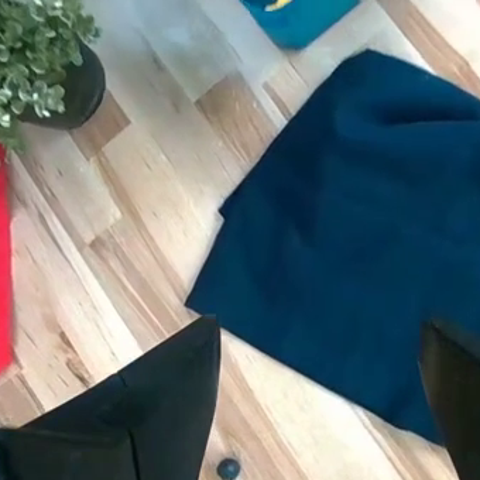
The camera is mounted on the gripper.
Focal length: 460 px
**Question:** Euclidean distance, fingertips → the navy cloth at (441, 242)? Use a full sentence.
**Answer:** The distance separating the navy cloth at (441, 242) from the fingertips is 7 in.

